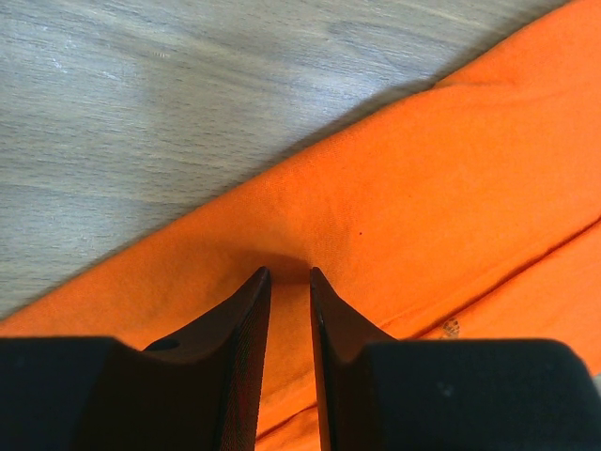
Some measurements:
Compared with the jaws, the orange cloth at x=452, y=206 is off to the right.
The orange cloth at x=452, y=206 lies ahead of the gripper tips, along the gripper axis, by 3 cm.
